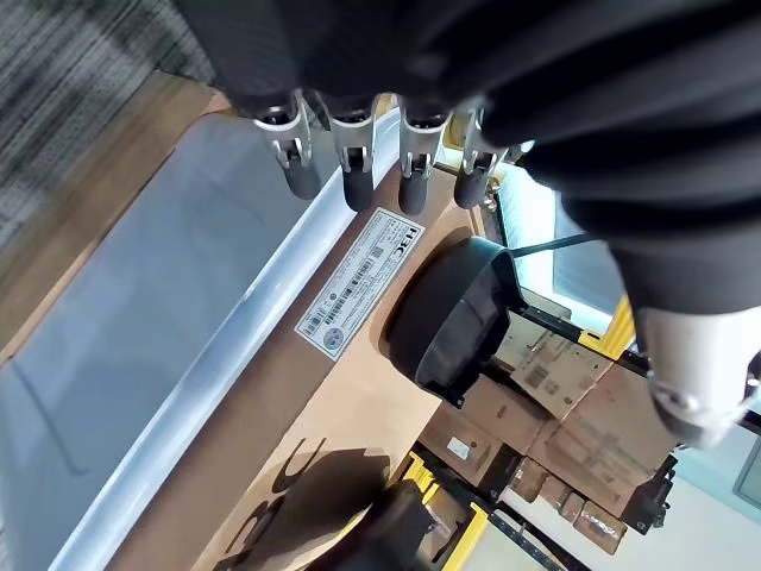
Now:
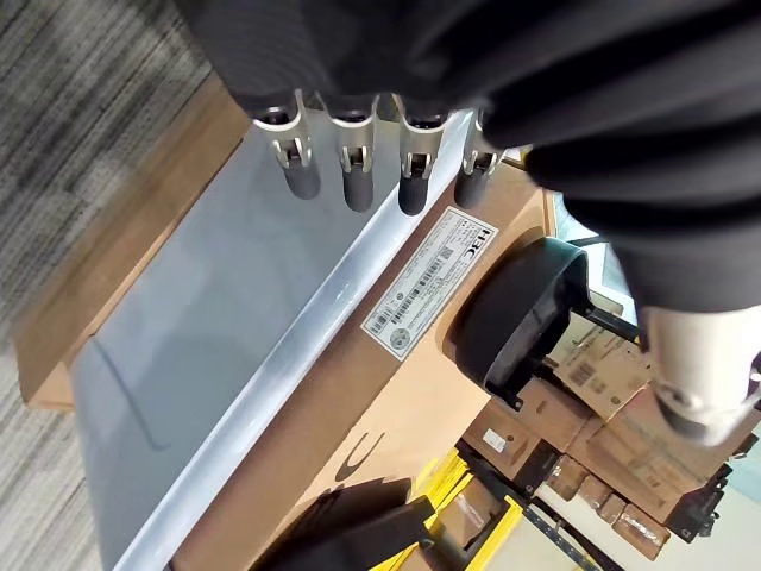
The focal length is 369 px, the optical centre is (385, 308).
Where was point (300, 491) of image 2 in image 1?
[230, 508]
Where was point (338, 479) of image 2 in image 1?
[276, 491]
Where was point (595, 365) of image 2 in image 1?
[547, 368]
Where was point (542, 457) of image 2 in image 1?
[505, 461]
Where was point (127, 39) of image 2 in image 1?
[51, 48]
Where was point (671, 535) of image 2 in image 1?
[627, 529]
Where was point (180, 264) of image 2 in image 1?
[106, 276]
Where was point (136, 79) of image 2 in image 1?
[61, 88]
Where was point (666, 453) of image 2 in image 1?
[617, 448]
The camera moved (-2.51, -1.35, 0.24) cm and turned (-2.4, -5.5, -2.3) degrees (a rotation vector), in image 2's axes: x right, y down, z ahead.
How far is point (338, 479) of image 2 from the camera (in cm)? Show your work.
In image 1: (276, 491)
Lens distortion: small
Corrected for the turn = (276, 491) rotated by (2.4, 5.5, 2.3) degrees = (309, 464)
Shift in x = 309 − 338 = -29 px
Pixels from centre = 309 − 385 = -76 px
Depth = (focal length × move right − pixels from centre × move ahead) / shift = (369 × (-2.51) − (-76) × 0.24) / (-29) = (-926.19 − (-18.24)) / (-29) = -907.95 / (-29) = 31.3 cm
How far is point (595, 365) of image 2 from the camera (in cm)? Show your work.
In image 1: (547, 368)
Lens distortion: small
Corrected for the turn = (547, 368) rotated by (2.4, 5.5, 2.3) degrees = (588, 362)
Shift in x = 588 − 595 = -7 px, too small to triangulate
Estimated depth ≈ 141.3 cm
